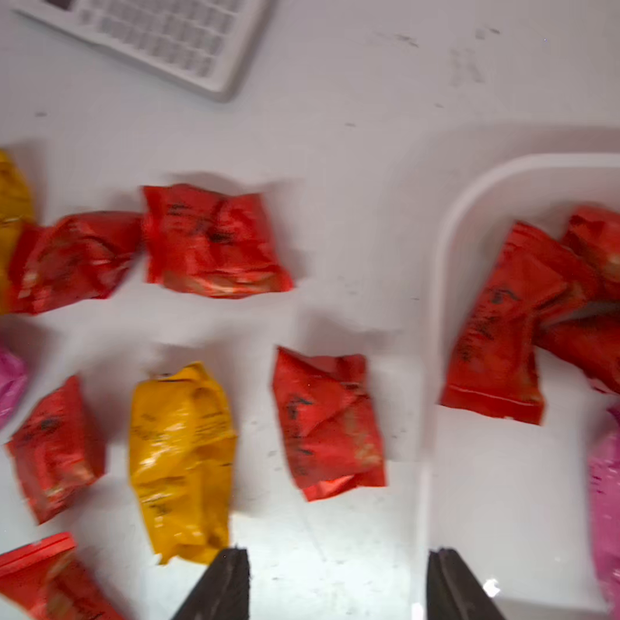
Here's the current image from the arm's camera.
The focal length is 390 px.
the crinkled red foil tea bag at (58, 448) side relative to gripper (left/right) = Left.
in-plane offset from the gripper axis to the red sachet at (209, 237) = Left by 8 cm; up by 4 cm.
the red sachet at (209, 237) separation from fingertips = 19 cm.
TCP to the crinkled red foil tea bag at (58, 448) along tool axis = 11 cm.
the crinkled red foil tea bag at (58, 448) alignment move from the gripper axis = Left by 16 cm; down by 5 cm.
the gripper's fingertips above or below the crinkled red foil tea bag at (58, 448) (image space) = Below.
